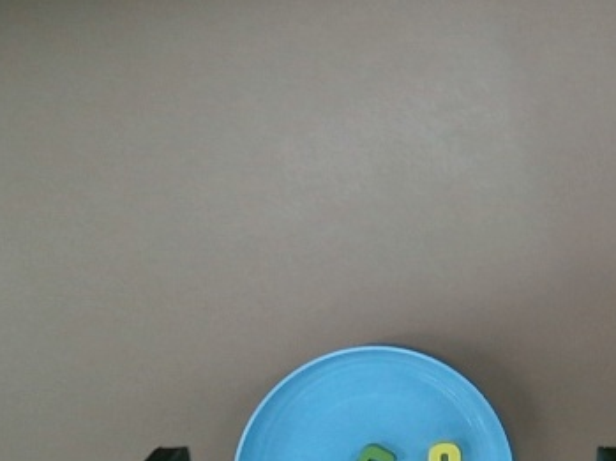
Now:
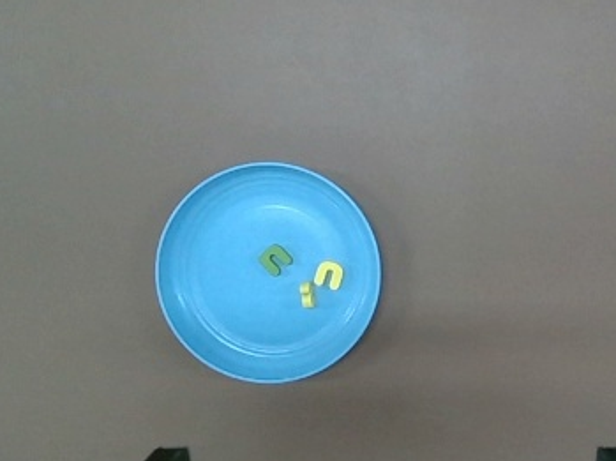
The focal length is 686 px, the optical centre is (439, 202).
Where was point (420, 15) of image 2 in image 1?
[450, 115]
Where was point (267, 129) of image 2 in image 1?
[315, 309]
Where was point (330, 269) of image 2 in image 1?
[444, 452]
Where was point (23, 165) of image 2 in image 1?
[44, 446]
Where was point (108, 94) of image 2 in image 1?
[118, 329]
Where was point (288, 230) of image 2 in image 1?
[379, 421]
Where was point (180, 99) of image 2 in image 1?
[204, 307]
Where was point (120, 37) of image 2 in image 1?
[113, 259]
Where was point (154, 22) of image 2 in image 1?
[146, 227]
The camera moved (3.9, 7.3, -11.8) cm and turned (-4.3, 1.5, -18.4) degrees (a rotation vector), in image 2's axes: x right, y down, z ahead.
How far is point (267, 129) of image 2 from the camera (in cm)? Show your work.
Same point in image 1: (315, 309)
Lens distortion: small
Without the rotation = (315, 309) rotated by (4.3, -1.5, 18.4) degrees = (278, 211)
Shift in y = 211 - 129 = 82 px
Pixels from centre = 211 - 202 = 9 px
Depth = (focal length · move down - pixels from centre · move ahead) / shift = (686 · 7.3 - 9 · (-11.8)) / 82 = (5007.8 - (-106.2)) / 82 = 5114 / 82 = 62.4 cm
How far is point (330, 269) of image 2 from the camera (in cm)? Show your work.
Same point in image 1: (444, 452)
Lens distortion: small
Without the rotation = (444, 452) rotated by (4.3, -1.5, 18.4) degrees = (357, 383)
Shift in y = 383 - 269 = 114 px
Pixels from centre = 383 - 202 = 181 px
Depth = (focal length · move down - pixels from centre · move ahead) / shift = (686 · 7.3 - 181 · (-11.8)) / 114 = (5007.8 - (-2135.8)) / 114 = 7143.6 / 114 = 62.7 cm
